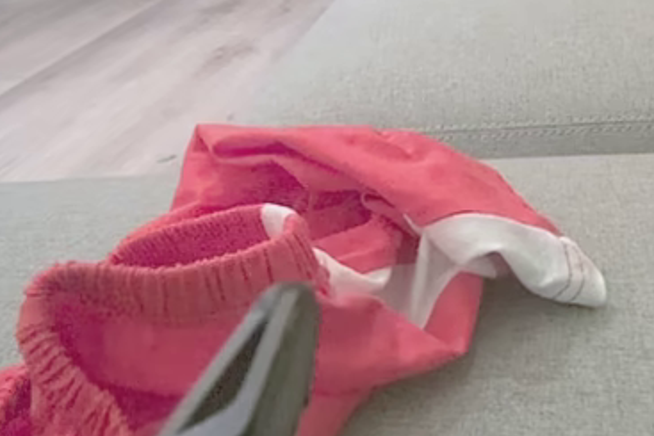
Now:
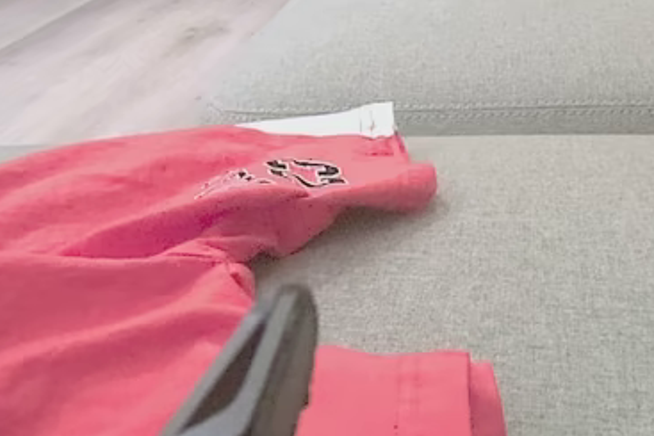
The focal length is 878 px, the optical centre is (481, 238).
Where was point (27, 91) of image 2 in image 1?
[61, 116]
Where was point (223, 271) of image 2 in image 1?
hidden
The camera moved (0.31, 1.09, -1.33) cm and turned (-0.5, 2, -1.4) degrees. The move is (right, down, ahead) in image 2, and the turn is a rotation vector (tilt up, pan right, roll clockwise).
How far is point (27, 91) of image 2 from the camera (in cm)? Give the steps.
Same point in image 1: (61, 116)
Lens distortion: small
Corrected for the turn = (61, 116) rotated by (0.5, -2, 1.4) degrees = (25, 95)
Parallax in y = 95 - 91 = 4 px, too small to triangulate
Depth ~ 178.1 cm
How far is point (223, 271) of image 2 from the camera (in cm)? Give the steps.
Same point in image 1: hidden, so can't triangulate
Depth ~ 28.3 cm
